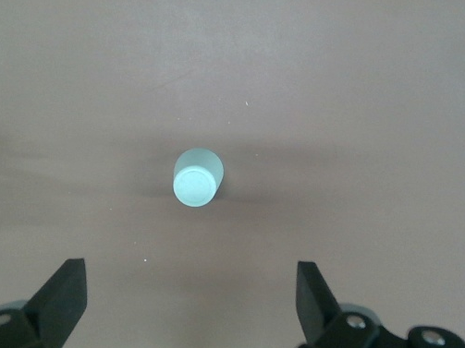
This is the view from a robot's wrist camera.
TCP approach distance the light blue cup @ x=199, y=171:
12.0 inches
